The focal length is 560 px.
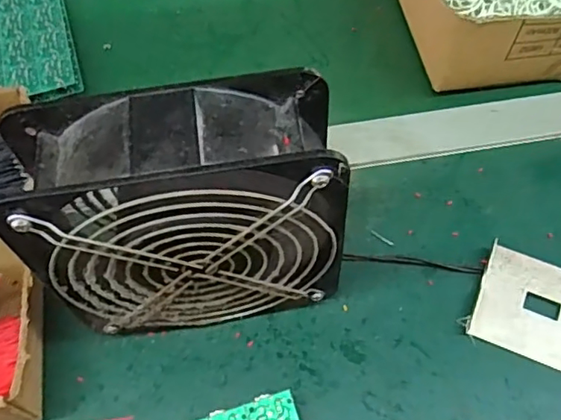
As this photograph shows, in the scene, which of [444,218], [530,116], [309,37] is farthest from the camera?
[309,37]

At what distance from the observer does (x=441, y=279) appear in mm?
357

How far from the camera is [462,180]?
1.308 feet

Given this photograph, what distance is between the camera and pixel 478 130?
42.6cm

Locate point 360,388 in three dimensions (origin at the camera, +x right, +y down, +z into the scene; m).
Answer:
(0.046, 0.103, 0.323)

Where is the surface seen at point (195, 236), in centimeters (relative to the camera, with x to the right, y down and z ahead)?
(-3.9, 1.2, 25.8)

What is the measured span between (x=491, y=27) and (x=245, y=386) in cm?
29.4

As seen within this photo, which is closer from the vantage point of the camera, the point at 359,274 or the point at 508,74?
the point at 359,274

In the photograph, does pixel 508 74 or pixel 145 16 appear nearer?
pixel 508 74

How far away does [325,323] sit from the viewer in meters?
0.34

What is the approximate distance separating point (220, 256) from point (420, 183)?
18.5cm

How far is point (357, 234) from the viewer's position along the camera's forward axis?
375 millimetres

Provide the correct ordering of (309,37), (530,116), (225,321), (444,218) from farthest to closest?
(309,37) > (530,116) > (444,218) > (225,321)

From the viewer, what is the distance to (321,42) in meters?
0.50

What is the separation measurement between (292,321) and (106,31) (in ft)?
1.09

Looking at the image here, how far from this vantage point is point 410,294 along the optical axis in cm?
35.3

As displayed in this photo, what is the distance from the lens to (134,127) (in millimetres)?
238

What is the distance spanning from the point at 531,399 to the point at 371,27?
0.34 m

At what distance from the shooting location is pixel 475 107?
17.48 inches

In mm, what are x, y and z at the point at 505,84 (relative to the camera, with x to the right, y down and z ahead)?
(182, -101, 450)

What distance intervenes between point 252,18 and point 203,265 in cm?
32.3

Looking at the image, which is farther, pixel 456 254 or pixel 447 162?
pixel 447 162

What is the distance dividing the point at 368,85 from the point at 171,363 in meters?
0.27
